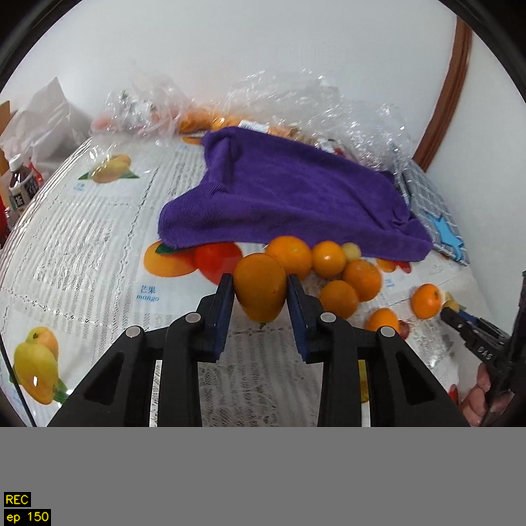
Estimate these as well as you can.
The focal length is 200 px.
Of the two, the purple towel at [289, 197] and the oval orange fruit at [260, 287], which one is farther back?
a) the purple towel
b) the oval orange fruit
a

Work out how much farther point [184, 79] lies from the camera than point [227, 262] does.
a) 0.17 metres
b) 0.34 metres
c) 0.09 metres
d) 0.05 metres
a

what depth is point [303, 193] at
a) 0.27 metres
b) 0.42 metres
a

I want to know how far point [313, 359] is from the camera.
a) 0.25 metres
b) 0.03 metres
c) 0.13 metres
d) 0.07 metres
d

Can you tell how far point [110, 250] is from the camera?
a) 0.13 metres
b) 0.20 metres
a

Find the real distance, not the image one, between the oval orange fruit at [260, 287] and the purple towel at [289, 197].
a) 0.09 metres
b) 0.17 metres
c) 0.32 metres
b

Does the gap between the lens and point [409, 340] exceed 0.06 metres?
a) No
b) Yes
b

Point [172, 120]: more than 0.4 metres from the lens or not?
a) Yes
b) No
b

